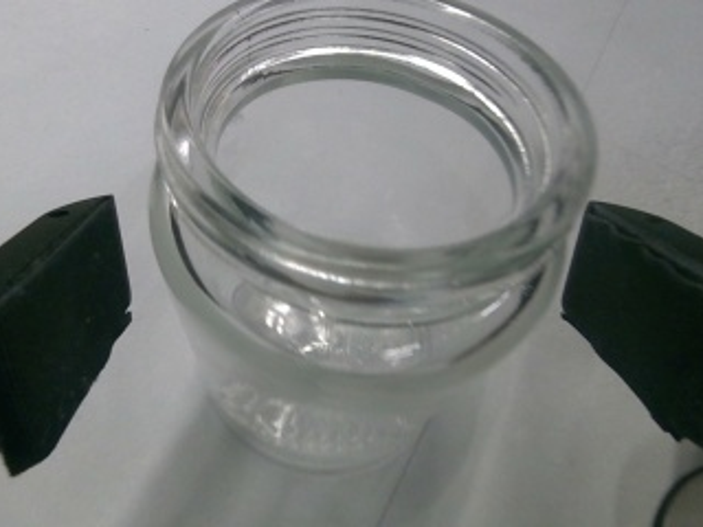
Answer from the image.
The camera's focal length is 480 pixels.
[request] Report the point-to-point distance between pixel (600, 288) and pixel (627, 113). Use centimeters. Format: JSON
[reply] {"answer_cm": 19.9}
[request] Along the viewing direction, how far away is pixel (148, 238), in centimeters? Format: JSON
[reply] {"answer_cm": 16.6}
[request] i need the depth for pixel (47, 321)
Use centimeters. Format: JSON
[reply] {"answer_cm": 6.6}
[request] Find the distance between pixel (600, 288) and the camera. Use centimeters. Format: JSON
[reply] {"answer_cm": 8.1}
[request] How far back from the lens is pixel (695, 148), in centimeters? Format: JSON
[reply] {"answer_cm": 23.1}
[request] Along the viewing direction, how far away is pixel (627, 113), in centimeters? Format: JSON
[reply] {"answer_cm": 23.9}
